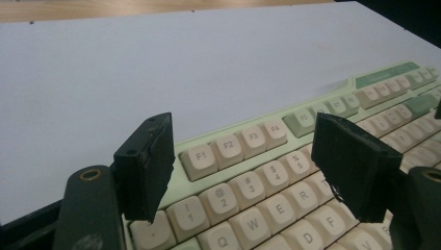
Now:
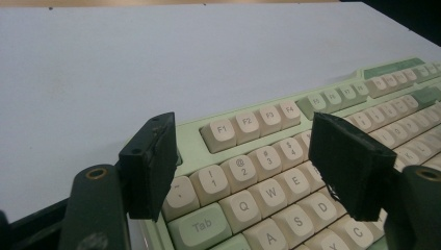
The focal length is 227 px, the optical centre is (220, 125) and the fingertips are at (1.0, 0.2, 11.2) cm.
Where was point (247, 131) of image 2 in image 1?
[228, 156]
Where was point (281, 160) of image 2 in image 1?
[264, 187]
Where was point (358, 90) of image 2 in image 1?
[348, 102]
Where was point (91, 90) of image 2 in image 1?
[70, 111]
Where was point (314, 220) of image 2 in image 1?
out of view
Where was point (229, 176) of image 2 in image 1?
[207, 208]
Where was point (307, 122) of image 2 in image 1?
[294, 140]
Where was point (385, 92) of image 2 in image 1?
[377, 102]
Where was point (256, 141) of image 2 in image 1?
[239, 164]
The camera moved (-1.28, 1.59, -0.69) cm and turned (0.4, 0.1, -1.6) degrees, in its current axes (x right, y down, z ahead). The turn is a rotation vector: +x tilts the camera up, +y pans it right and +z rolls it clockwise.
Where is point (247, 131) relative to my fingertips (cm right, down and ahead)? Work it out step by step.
Match in image 1: (228, 156)
Lens distortion: small
Without the rotation = (228, 156) rotated by (-0.4, -0.1, 1.6) degrees = (227, 158)
Parallax in y = 158 − 131 = 27 px
Pixels from centre = 158 − 125 = 33 px
Depth = (focal length × move down − pixels from centre × move ahead) ÷ parallax = (227 × 1.59 − 33 × (-0.69)) ÷ 27 = (360.93 − (-22.77)) ÷ 27 = 383.7 ÷ 27 = 14.2 cm
Right of the camera = (x − centre x) × depth ÷ focal length = (247 − 220) × 14.2 ÷ 227 = 1.7 cm
Down from the camera = (y − centre y) × depth ÷ focal length = (131 − 125) × 14.2 ÷ 227 = 0.4 cm
From the fingertips = (right, down, depth) − fingertips = (1.7, 0.4, 14.2) − (1.0, 0.2, 11.2) = (0.7, 0.2, 3.0) cm
If I closed now, would that point be between the fingertips? no
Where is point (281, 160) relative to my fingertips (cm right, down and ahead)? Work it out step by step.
Match in image 1: (264, 187)
Lens distortion: small
Without the rotation = (264, 187) rotated by (-0.4, -0.1, 1.6) degrees = (262, 190)
Parallax in y = 190 − 160 = 30 px
Pixels from centre = 190 − 125 = 65 px
Depth = (focal length × move down − pixels from centre × move ahead) ÷ parallax = (227 × 1.59 − 65 × (-0.69)) ÷ 30 = (360.93 − (-44.85)) ÷ 30 = 405.78 ÷ 30 = 13.5 cm
Right of the camera = (x − centre x) × depth ÷ focal length = (281 − 220) × 13.5 ÷ 227 = 3.6 cm
Down from the camera = (y − centre y) × depth ÷ focal length = (160 − 125) × 13.5 ÷ 227 = 2.1 cm
From the fingertips = (right, down, depth) − fingertips = (3.6, 2.1, 13.5) − (1.0, 0.2, 11.2) = (2.6, 1.9, 2.3) cm
If I closed now, would that point be between the fingertips? no
